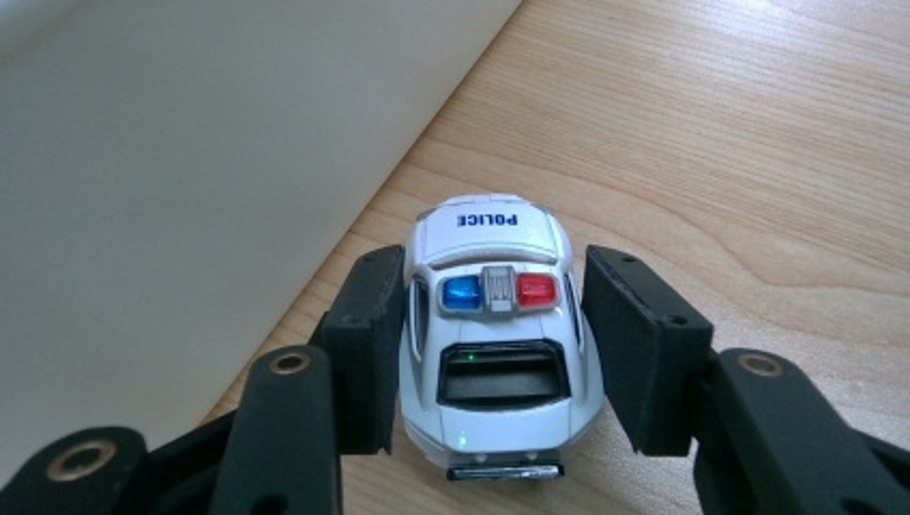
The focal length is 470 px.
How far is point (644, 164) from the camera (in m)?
0.138
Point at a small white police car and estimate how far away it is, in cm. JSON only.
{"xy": [501, 385], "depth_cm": 7.7}
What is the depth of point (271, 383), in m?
0.063
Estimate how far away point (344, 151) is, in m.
0.112
